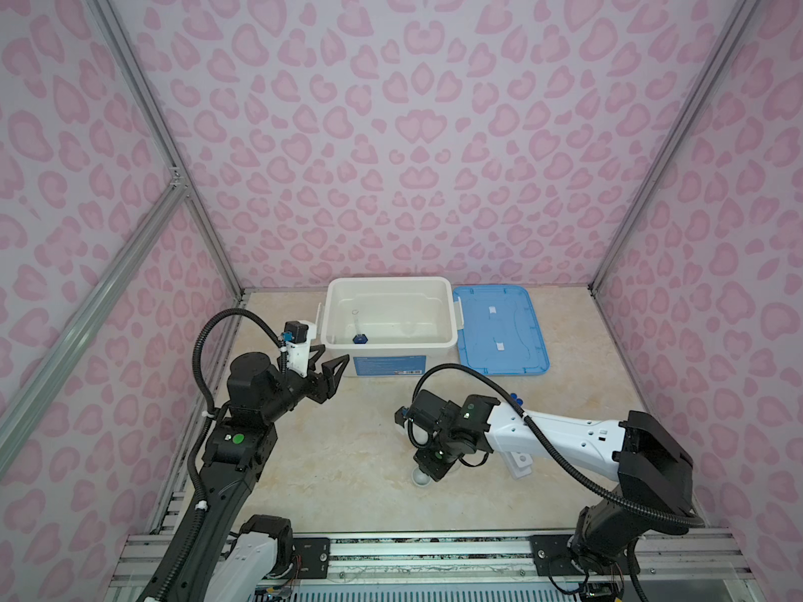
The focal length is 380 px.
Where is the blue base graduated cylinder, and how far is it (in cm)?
(359, 338), 108.9 cm
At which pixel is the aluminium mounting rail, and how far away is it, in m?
(386, 563), 0.749 m
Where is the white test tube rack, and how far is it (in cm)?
(520, 463), 82.6 cm
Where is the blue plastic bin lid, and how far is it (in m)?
(501, 334), 1.106 m
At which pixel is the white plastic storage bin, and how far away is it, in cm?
(392, 326), 112.5 cm
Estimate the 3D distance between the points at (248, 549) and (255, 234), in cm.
82.0
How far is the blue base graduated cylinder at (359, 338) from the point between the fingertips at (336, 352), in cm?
35.7
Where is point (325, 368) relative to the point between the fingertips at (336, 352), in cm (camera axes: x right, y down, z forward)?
-0.3, 2.0, -8.6
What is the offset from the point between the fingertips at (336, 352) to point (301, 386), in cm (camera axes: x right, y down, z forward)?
-4.2, 4.9, -9.6
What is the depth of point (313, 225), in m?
1.084
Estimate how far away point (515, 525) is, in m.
0.794
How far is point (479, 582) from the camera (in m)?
0.724
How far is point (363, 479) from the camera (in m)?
0.850
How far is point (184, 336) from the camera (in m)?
0.992
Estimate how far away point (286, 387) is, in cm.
61.8
